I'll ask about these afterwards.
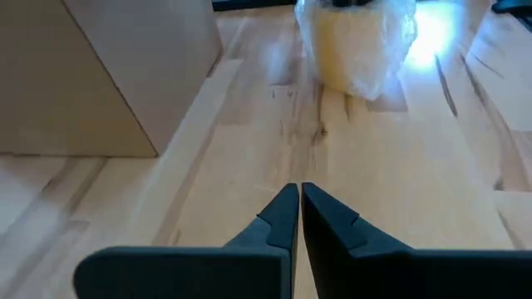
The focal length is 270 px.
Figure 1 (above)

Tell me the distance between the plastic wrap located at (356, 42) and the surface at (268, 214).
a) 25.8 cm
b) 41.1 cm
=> a
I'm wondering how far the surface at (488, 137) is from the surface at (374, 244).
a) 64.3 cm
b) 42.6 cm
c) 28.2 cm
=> c
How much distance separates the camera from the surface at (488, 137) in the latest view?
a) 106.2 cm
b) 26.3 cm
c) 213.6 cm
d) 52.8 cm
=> b
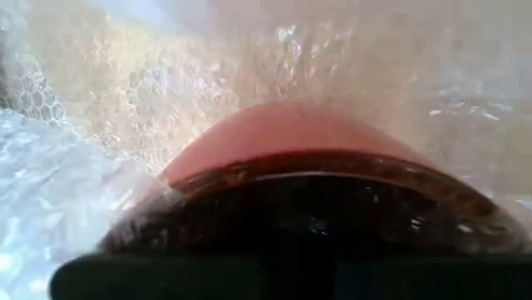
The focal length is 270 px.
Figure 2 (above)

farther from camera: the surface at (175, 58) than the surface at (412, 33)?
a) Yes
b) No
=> a
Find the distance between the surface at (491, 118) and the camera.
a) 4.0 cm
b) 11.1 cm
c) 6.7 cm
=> b
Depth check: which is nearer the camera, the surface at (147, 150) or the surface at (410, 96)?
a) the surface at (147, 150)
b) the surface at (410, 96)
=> b
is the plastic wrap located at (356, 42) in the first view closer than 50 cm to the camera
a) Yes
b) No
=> a
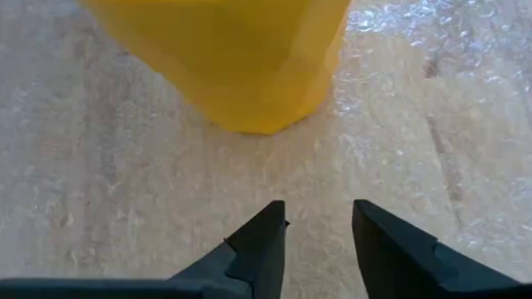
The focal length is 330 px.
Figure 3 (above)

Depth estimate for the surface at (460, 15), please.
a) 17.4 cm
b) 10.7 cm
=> a
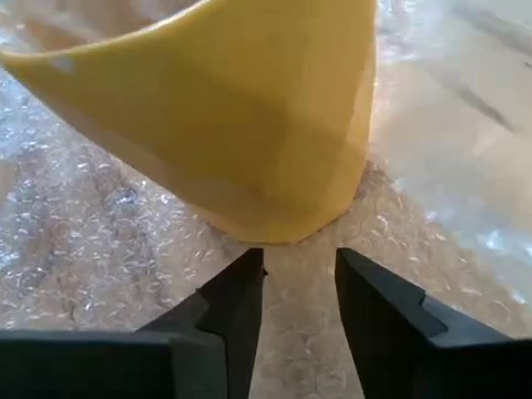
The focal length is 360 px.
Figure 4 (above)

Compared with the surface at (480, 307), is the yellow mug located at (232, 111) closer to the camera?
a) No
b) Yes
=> b
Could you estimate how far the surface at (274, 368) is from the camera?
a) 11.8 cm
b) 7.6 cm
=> a
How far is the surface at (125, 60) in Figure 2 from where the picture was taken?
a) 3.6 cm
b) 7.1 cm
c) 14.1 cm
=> c
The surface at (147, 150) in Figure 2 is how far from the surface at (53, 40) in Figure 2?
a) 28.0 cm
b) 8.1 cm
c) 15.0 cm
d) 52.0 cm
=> b
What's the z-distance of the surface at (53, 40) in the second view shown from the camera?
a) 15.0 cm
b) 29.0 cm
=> a
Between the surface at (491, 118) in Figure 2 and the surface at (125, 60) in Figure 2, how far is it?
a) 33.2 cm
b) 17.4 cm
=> b
